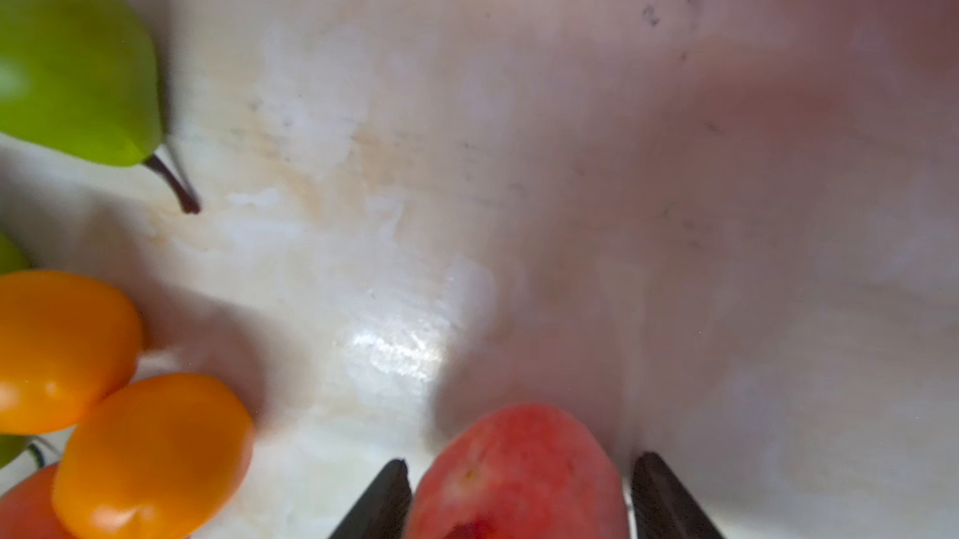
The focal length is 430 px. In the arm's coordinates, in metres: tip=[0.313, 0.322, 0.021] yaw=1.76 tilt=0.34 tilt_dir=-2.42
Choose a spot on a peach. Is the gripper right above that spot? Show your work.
Peach: pixel (509, 527)
Where the gripper would land: (518, 479)
Gap right in the image ≈ 0.003 m
Gap up in the image ≈ 0.012 m (measured in the arm's xy plane; from this camera angle, the point appears below the landing spot)
Image right, in the arm's axes = (cos(yaw), sin(yaw)) = (cos(1.76), sin(1.76)) = (-0.188, 0.982)
Image up, in the arm's axes = (-sin(yaw), cos(yaw)) = (-0.982, -0.188)
Move = gap right × image right + gap up × image up = 0.003 × (-0.188, 0.982) + 0.012 × (-0.982, -0.188) = (-0.012, 0.001) m
Target = tip + move = (0.313, 0.322) + (-0.012, 0.001) = (0.301, 0.323) m
Distance to move = √((-0.012)² + 0.001²) = 0.012 m
Lined up (within 0.02 m)? 0.012 < 0.02, so yes
